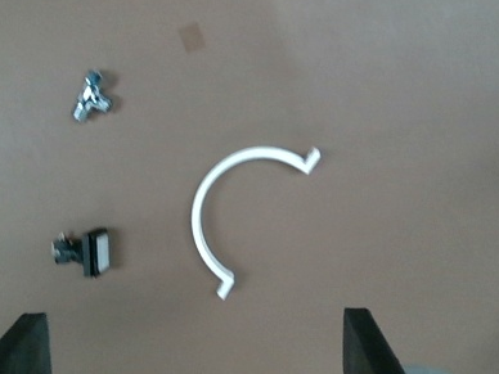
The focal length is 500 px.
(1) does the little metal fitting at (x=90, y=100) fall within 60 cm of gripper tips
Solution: yep
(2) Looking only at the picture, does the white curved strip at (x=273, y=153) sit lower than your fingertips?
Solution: Nope.
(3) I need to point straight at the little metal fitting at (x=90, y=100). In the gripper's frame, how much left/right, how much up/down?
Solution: Move 14.7 cm left and 6.3 cm up.
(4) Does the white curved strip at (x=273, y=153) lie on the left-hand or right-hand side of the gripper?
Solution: Pretty sure it's right.
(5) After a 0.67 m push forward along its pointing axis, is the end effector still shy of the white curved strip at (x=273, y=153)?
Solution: nope
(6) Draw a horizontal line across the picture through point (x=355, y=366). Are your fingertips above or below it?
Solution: The fingertips appear above point (x=355, y=366) in the picture.
